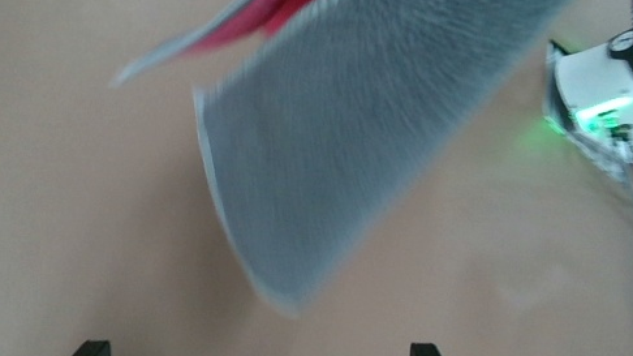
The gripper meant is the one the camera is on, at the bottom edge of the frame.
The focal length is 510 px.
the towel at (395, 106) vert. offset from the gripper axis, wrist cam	Up 8.0 centimetres
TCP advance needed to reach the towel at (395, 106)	0.9 centimetres
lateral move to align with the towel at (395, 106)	Right 4.4 centimetres
